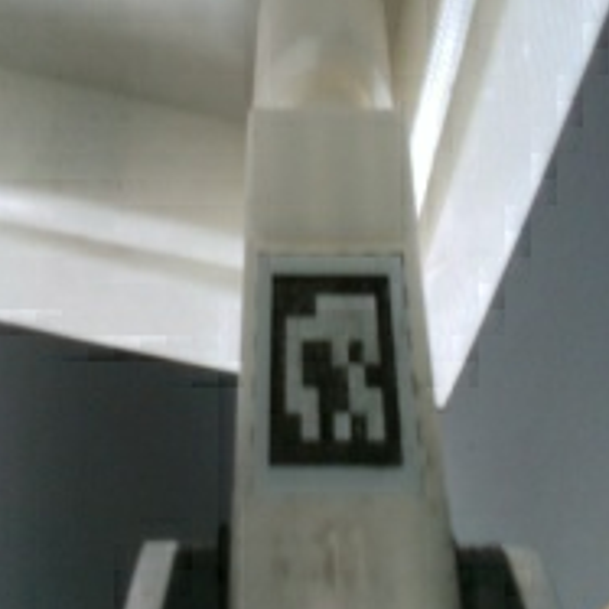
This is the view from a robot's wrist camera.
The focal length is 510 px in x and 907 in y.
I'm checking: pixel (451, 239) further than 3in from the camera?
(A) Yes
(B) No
A
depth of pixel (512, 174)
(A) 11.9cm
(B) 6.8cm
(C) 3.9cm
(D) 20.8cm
A
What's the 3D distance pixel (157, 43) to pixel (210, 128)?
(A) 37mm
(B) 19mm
B
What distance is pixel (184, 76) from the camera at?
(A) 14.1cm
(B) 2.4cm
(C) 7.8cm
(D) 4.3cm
A
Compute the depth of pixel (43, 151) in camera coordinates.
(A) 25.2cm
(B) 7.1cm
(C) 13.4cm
C
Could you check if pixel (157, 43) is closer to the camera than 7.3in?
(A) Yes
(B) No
A
